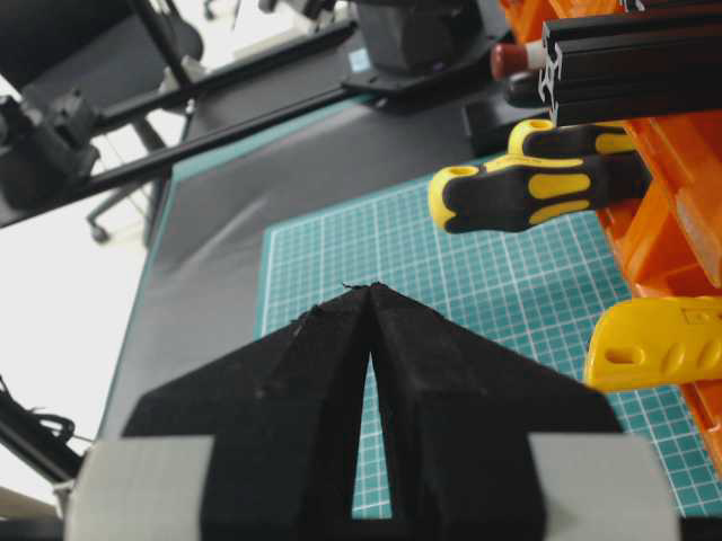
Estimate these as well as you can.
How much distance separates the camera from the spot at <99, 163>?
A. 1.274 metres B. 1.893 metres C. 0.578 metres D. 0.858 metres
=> D.
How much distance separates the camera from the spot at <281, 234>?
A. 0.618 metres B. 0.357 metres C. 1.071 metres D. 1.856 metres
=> A.
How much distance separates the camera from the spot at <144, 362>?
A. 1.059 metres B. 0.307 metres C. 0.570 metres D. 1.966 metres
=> C.
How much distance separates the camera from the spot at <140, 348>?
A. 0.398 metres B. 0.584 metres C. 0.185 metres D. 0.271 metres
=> B.
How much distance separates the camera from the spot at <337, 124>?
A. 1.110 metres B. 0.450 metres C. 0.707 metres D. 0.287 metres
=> C.
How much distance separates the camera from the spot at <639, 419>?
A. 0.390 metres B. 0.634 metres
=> A.
